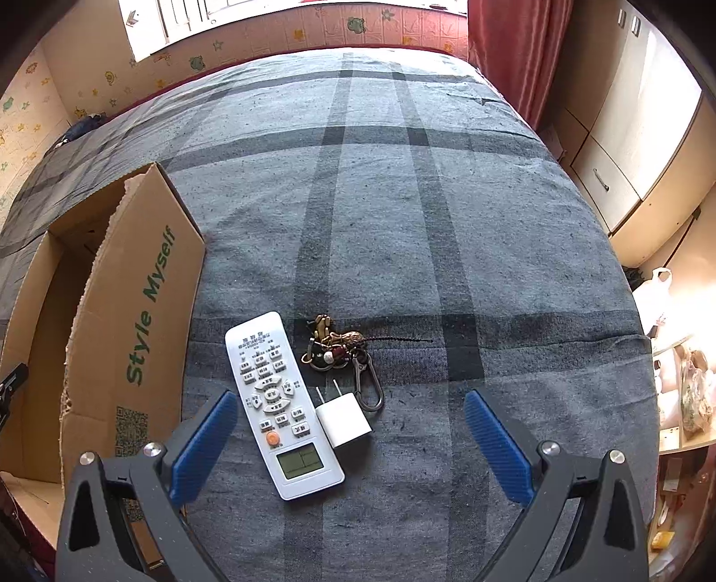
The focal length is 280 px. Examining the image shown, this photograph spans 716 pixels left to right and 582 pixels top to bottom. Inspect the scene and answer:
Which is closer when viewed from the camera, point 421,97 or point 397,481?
point 397,481

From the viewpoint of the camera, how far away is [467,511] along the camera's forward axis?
0.14 metres

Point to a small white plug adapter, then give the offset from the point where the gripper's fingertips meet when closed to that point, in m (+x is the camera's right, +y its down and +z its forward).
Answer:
(343, 421), offset (-0.007, 0.033, 0.033)

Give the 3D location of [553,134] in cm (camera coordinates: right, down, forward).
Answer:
(87.7, -77.2, 77.4)

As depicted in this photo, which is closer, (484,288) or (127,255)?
(127,255)

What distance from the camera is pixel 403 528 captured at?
0.14m

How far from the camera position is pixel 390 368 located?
0.639ft

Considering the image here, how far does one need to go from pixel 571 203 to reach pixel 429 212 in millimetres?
207

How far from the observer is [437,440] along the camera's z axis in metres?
0.17

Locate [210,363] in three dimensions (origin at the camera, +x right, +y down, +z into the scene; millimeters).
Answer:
(-116, 43, 200)

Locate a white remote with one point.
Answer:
(278, 399)

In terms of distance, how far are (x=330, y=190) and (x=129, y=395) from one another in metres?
0.26

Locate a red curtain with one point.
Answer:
(515, 49)

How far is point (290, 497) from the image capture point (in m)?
0.15

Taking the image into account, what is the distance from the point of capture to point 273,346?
0.19 metres

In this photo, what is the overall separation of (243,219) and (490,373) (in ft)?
0.89

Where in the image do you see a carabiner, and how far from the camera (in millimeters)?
(379, 389), 189 millimeters

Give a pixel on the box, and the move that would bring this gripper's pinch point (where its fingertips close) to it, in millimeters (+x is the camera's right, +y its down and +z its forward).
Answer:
(148, 331), offset (-145, -22, 25)

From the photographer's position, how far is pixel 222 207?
275 millimetres

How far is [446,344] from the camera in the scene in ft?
0.65

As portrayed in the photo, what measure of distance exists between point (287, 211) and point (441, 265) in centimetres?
15.9
